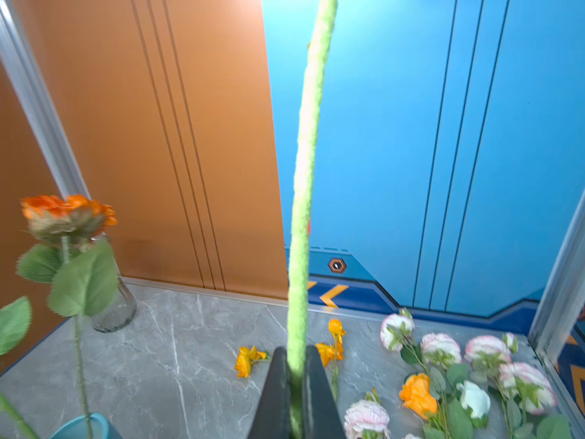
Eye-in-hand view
From where the picture was taken, the point at [101, 40] is about fifty-nine centimetres away.
Seen from the camera, the point at [508, 285] lies at a depth of fifty-nine centimetres.
Measured in 3D, the distance from the point at [101, 40] to the point at [223, 101] is thirty centimetres.
The Euclidean distance from the point at [17, 29] to the point at [553, 222] measures one hundred twenty-two centimetres.
The actual distance between the point at [508, 285] and the point at [363, 107] is close to forty-eight centimetres.
The camera is separated from the point at [17, 29] by sixty-one centimetres.
The point at [248, 56] lies at roughly fifty-two centimetres from the camera.
The camera sees the point at [363, 107] at a depth of fifty-one centimetres.
